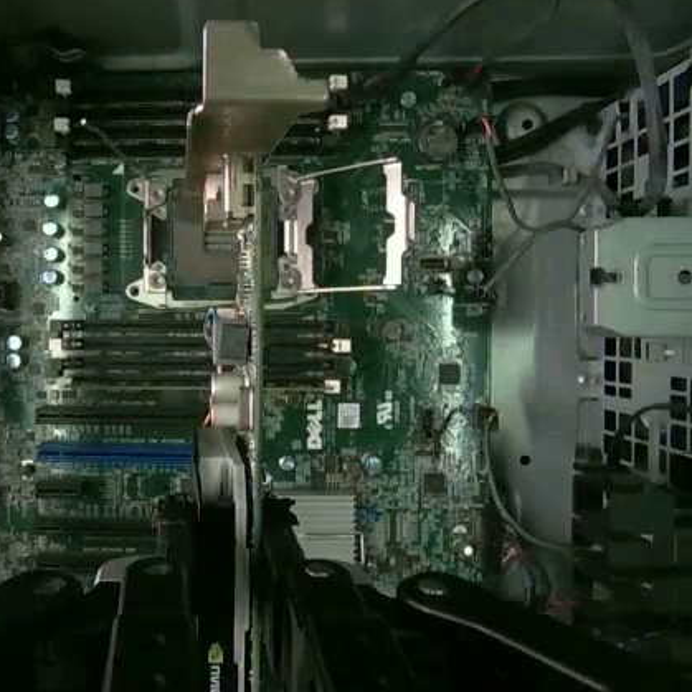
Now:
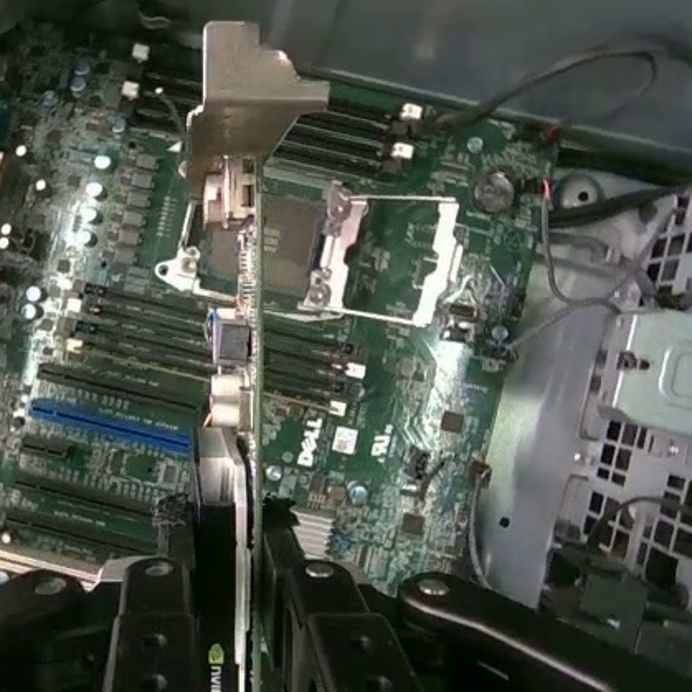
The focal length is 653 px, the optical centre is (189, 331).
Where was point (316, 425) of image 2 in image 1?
[316, 407]
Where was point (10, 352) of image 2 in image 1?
[6, 404]
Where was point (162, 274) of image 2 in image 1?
[134, 295]
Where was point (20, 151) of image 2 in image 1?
out of view
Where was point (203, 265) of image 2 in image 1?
[171, 277]
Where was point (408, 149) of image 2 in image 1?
[343, 119]
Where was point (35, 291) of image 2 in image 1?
[16, 340]
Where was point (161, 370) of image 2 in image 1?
[153, 389]
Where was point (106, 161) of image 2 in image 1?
[55, 198]
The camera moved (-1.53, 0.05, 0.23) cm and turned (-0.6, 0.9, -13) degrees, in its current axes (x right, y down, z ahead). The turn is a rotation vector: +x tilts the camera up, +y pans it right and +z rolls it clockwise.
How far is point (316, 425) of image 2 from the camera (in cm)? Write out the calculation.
Same point in image 1: (316, 407)
Lens distortion: small
Without the rotation = (316, 407) rotated by (0.6, -0.9, 13) degrees = (286, 425)
Shift in x = 286 - 316 = -30 px
Pixels from centre = 286 - 189 = 97 px
Depth = (focal length · move right - pixels from centre · move ahead) / shift = (653 · (-1.53) - 97 · 0.23) / (-30) = (-999.09 - 22.31) / (-30) = -1021.4 / (-30) = 34.0 cm
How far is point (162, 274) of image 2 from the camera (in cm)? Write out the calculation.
Same point in image 1: (134, 295)
Lens distortion: small
Without the rotation = (134, 295) rotated by (0.6, -0.9, 13) degrees = (134, 276)
Shift in x = 134 - 162 = -28 px
Pixels from centre = 134 - 189 = -55 px
Depth = (focal length · move right - pixels from centre · move ahead) / shift = (653 · (-1.53) - (-55) · 0.23) / (-28) = (-999.09 - (-12.65)) / (-28) = -986.44 / (-28) = 35.2 cm
